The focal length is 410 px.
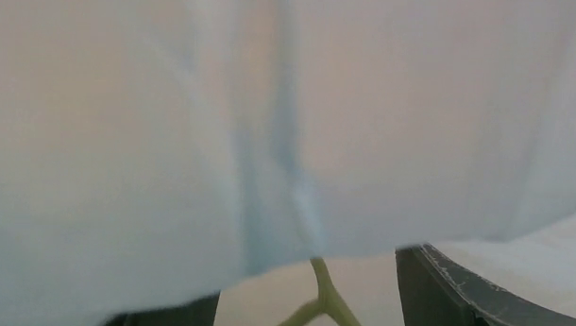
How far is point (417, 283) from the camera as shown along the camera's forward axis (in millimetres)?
107

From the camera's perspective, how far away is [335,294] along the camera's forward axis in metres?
0.270

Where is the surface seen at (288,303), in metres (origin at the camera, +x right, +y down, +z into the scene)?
(0.001, 0.091, 0.263)

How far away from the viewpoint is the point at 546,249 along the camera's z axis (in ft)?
0.974

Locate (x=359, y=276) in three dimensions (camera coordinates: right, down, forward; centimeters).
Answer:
(5.1, 8.0, 28.0)

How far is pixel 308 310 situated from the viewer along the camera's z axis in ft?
0.859

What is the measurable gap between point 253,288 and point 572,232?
0.840ft

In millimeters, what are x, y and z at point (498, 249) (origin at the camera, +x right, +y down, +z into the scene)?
(161, 67, 293)

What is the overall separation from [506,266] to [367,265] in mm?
108

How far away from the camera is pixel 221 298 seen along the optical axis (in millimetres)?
260

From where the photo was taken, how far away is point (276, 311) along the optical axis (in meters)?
0.259

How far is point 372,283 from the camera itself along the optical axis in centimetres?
27.9

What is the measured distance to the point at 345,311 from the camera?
264 millimetres

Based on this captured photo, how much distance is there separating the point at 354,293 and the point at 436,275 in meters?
0.189

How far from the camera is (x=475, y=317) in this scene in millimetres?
70
